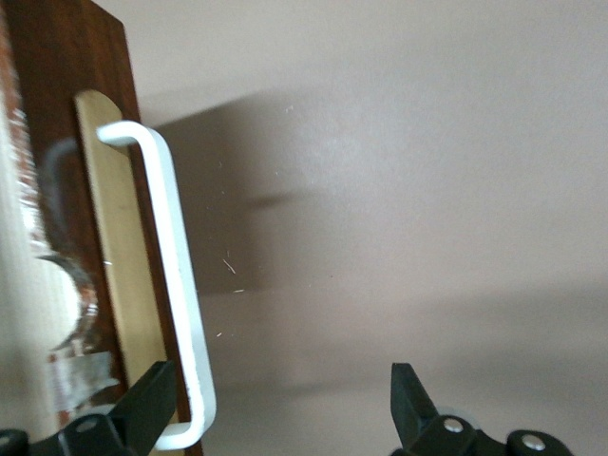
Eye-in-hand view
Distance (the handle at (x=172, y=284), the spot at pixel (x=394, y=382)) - 106 millimetres.
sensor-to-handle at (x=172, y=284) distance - 171 millimetres.
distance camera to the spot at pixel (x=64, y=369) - 144 millimetres.
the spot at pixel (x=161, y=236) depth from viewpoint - 172 millimetres.
